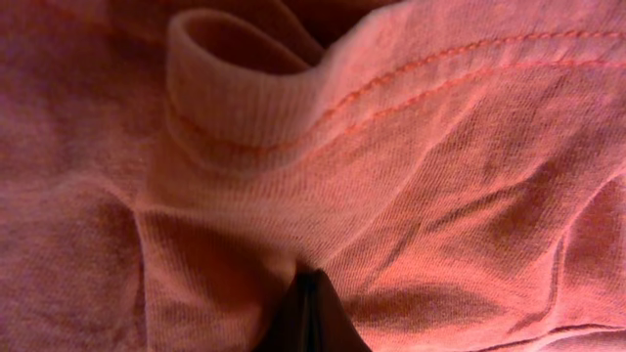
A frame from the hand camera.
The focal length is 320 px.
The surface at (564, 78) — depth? ~9.1 centimeters
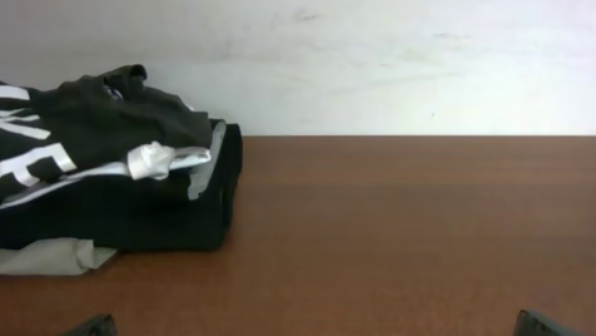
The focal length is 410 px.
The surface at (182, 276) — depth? ~35.8 centimeters
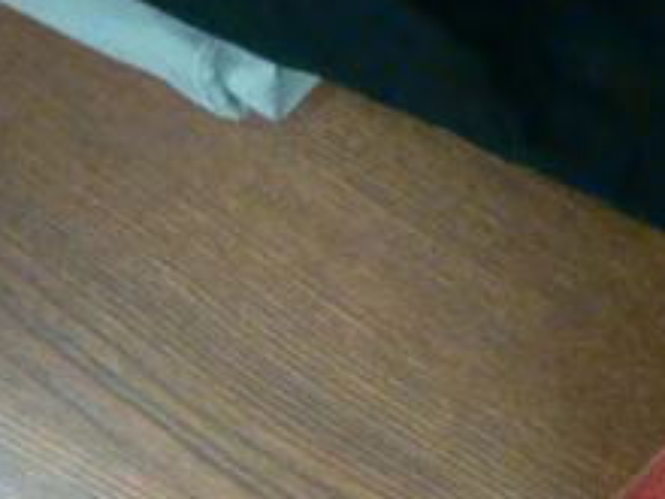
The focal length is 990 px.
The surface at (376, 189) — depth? ~28.7 centimeters
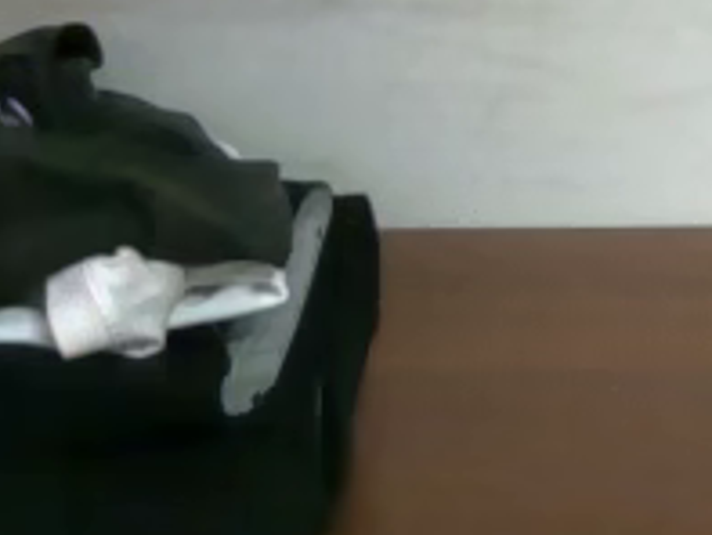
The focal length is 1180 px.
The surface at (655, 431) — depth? ~43.4 centimeters
